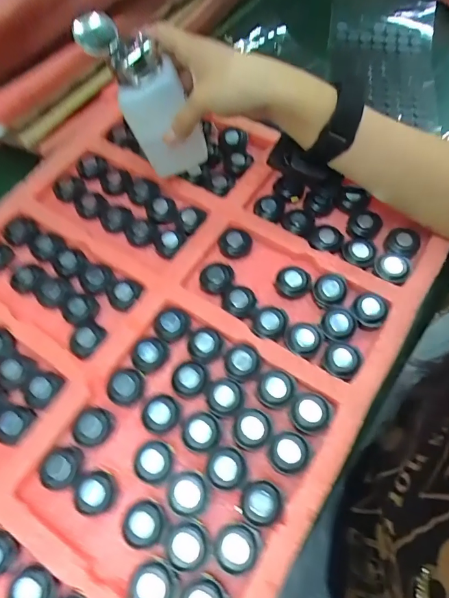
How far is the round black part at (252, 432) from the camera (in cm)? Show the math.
Edges: (252, 409), (252, 449)
Physical span ≈ 2.9 cm
Apparent span = 449 - 409 = 40 px
Focal length ≈ 400 px
Distance = focal length × physical span / apparent span = 400 × 2.9 / 40 = 29.0 cm
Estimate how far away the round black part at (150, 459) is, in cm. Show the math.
Edges: (153, 441), (153, 484)
Physical span ≈ 3.1 cm
Apparent span = 484 - 441 = 43 px
Distance = focal length × physical span / apparent span = 400 × 3.1 / 43 = 28.8 cm
